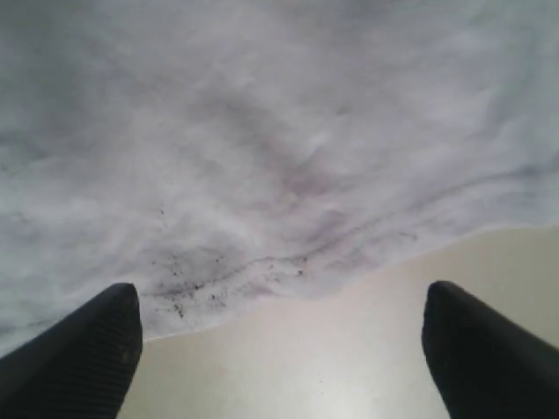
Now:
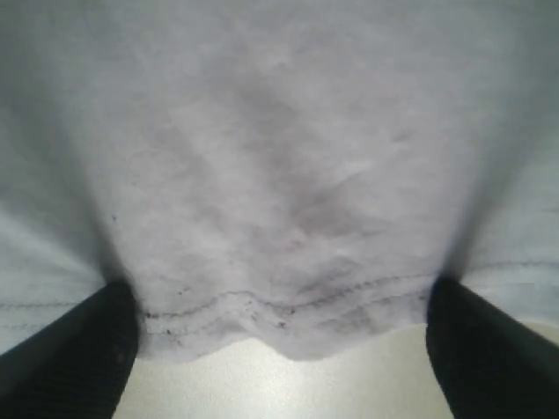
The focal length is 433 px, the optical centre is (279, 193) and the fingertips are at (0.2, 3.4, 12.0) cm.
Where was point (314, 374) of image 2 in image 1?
[333, 306]
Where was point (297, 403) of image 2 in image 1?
[328, 336]
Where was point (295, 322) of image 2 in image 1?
[309, 267]
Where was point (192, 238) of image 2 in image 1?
[217, 220]
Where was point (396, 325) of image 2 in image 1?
[388, 259]
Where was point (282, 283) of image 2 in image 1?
[291, 238]
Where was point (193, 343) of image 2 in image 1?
[234, 304]
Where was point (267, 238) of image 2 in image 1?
[271, 207]
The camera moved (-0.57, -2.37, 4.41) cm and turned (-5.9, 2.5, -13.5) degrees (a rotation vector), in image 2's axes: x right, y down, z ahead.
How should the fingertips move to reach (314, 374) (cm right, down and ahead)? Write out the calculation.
Match in image 1: (333, 306)
Lens distortion: small
Corrected for the turn = (333, 306) rotated by (5.9, -2.5, 13.5) degrees = (291, 267)
Parallax in y = 267 - 374 = -107 px
Pixels from centre = 267 - 193 = 74 px
Depth = (focal length * move down - pixels from centre * move ahead) / parallax = (433 * (-2.37) - 74 * 4.41) / (-107) = (-1026.21 - 326.34) / (-107) = -1352.55 / (-107) = 12.6 cm
Right of the camera = (x - centre x) * depth / focal length = (314 - 279) * 12.6 / 433 = 1.0 cm
Down from the camera = (y - centre y) * depth / focal length = (374 - 193) * 12.6 / 433 = 5.3 cm
From the fingertips = (right, down, depth) - fingertips = (1.0, 5.3, 12.6) - (0.2, 3.4, 12.0) = (0.8, 1.9, 0.6) cm
Between the fingers? no
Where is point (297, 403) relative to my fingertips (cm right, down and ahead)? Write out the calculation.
Match in image 1: (328, 336)
Lens distortion: small
Corrected for the turn = (328, 336) rotated by (5.9, -2.5, 13.5) degrees = (279, 293)
Parallax in y = 293 - 403 = -110 px
Pixels from centre = 293 - 193 = 100 px
Depth = (focal length * move down - pixels from centre * move ahead) / parallax = (433 * (-2.37) - 100 * 4.41) / (-110) = (-1026.21 - 441) / (-110) = -1467.21 / (-110) = 13.3 cm
Right of the camera = (x - centre x) * depth / focal length = (297 - 279) * 13.3 / 433 = 0.6 cm
Down from the camera = (y - centre y) * depth / focal length = (403 - 193) * 13.3 / 433 = 6.5 cm
From the fingertips = (right, down, depth) - fingertips = (0.6, 6.5, 13.3) - (0.2, 3.4, 12.0) = (0.4, 3.1, 1.3) cm
Between the fingers? no
